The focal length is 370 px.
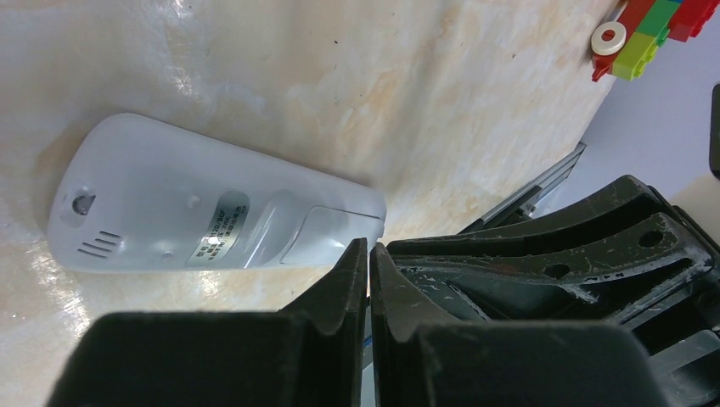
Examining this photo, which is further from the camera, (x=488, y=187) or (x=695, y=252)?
(x=488, y=187)

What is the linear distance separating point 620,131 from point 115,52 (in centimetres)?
75.2

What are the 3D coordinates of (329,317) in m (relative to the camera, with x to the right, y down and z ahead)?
(-0.008, 0.023, 0.075)

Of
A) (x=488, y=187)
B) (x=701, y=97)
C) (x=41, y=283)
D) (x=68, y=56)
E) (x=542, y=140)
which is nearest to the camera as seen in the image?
(x=68, y=56)

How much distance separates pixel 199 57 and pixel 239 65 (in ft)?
0.041

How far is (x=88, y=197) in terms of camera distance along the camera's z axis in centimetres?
8.6

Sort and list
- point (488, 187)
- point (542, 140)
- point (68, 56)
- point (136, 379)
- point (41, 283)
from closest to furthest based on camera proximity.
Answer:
1. point (136, 379)
2. point (68, 56)
3. point (41, 283)
4. point (488, 187)
5. point (542, 140)

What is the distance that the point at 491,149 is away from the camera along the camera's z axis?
318 mm

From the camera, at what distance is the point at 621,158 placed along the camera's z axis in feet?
2.127

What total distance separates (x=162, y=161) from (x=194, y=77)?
1.04 inches

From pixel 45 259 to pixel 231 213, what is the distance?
51 millimetres

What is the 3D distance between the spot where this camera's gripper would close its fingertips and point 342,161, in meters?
0.048

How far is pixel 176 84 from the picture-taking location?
0.100 m

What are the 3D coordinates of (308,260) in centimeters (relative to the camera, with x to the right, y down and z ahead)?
(-2.4, 2.4, 15.7)

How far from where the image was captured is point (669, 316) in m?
0.136

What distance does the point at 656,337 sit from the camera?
13.4 centimetres

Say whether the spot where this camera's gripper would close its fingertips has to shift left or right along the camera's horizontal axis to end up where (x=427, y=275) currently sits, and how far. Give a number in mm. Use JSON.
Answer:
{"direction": "right", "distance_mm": 29}

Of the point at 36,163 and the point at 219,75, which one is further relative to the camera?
the point at 219,75

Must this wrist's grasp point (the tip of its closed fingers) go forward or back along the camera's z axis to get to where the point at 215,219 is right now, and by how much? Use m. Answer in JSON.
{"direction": "back", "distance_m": 0.042}

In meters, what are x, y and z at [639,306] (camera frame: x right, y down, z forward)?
(0.100, 0.037, 0.132)

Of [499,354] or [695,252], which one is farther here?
[695,252]

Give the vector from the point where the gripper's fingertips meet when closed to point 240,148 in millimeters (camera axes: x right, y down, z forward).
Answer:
(-41, -37, -30)

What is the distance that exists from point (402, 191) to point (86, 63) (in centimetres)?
17.9

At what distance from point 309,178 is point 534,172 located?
1.445 feet

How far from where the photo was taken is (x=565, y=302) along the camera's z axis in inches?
5.95

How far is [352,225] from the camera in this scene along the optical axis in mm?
167

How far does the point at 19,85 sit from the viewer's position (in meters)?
0.077
